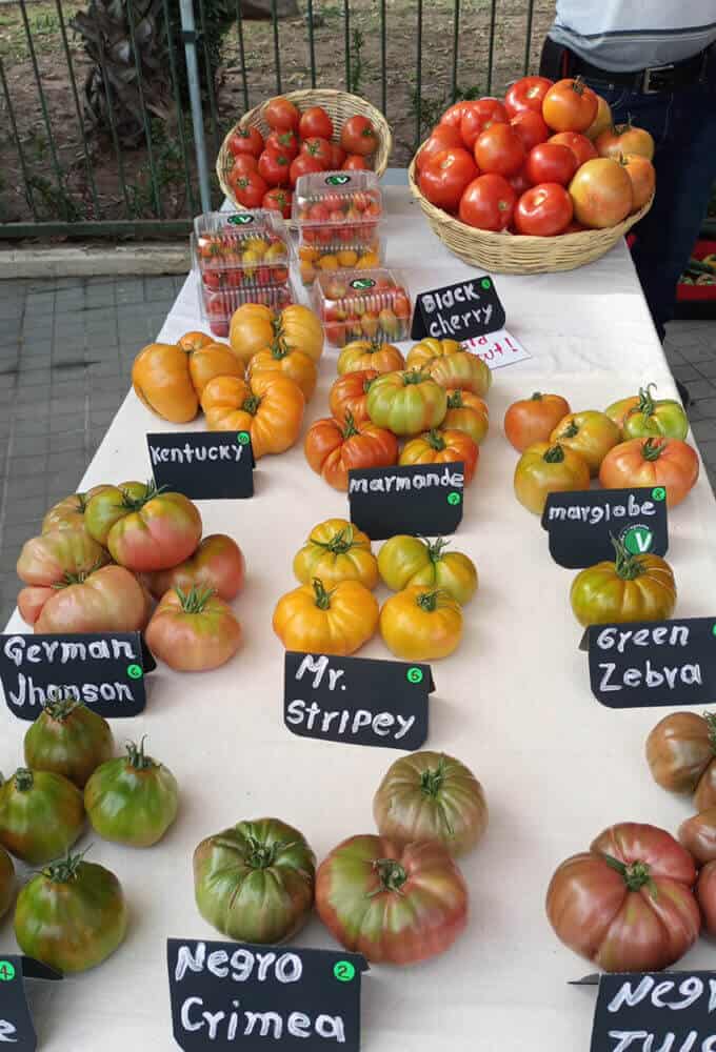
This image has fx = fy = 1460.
Query: Need the camera-distance difference: the clear plastic container at column 338, row 222 minus the chalkboard label at column 357, row 700. I need it in m. Digits only.
Result: 0.57
Query: Need the camera-distance difference: the spot at column 596, row 61 minus the spot at column 540, row 331. I need it in m. Digits only.
Result: 0.33
Query: What depth does the camera see the dark green tomato at column 255, row 881 at, in m? Digits only.
Result: 1.09
Query: Nearer to camera: the spot at column 334, row 688, or the heirloom tomato at column 627, row 899?
Result: heirloom tomato at column 627, row 899
Query: How far is the spot at column 280, row 805 from me, looking through this camera, in m? Digits only.
Result: 1.21
Query: Please give distance of the chalkboard label at column 357, row 700 from the spot at column 280, row 805. I need it in m. Digits only.
Result: 0.11
